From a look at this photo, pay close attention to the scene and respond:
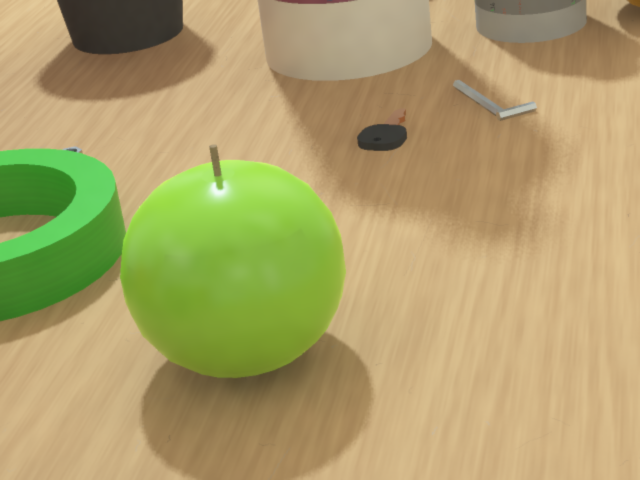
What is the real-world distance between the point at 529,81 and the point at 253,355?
28.0 centimetres

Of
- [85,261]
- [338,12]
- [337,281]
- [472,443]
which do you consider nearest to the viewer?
[472,443]

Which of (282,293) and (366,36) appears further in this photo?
(366,36)

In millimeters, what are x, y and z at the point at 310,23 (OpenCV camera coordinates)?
(-5, -106, 676)

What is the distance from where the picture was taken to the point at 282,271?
422mm

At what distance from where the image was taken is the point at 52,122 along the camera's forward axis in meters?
0.682

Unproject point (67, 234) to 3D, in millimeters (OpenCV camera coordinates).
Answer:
(-94, -2, 515)

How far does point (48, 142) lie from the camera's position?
2.164ft

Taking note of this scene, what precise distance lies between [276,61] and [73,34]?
0.442 ft

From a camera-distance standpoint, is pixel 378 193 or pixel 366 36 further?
pixel 366 36

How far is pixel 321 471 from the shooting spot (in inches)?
16.10

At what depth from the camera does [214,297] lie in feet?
1.376

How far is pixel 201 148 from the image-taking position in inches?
24.87

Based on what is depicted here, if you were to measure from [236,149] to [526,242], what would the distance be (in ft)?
0.538

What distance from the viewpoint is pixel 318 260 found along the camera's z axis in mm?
431

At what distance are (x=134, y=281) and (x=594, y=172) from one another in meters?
0.218

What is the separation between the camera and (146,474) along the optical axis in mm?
418
